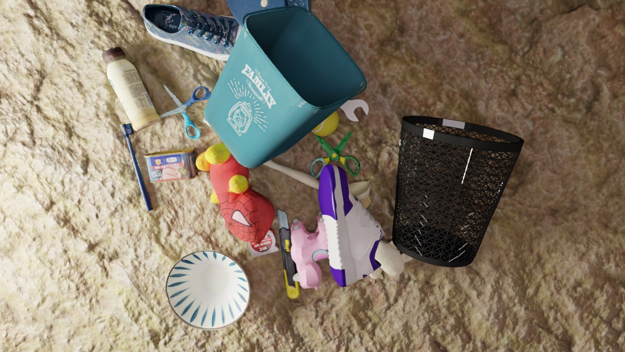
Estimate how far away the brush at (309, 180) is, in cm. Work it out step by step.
Edges: (264, 162), (371, 202)
Physical size across the line of sight ≈ 23.3 cm
Size in pixels = √((371 - 264)² + (202 - 162)²) = 114 px
Focal length ≈ 450 px
Depth = focal length × physical size / size in pixels = 450 × 23.3 / 114 = 92.0 cm
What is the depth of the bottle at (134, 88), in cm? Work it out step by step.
Edges: (109, 48), (147, 126)
Physical size across the line of sight ≈ 17.2 cm
Size in pixels = √((147 - 109)² + (126 - 48)²) = 87 px
Depth = focal length × physical size / size in pixels = 450 × 17.2 / 87 = 89.0 cm
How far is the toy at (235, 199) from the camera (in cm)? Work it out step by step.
Edges: (204, 151), (263, 238)
Physical size across the line of sight ≈ 21.3 cm
Size in pixels = √((263 - 204)² + (238 - 151)²) = 105 px
Depth = focal length × physical size / size in pixels = 450 × 21.3 / 105 = 91.3 cm
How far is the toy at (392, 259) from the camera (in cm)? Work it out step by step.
Edges: (396, 247), (369, 281)
Physical size across the line of sight ≈ 9.2 cm
Size in pixels = √((396 - 369)² + (281 - 247)²) = 43 px
Depth = focal length × physical size / size in pixels = 450 × 9.2 / 43 = 96.3 cm
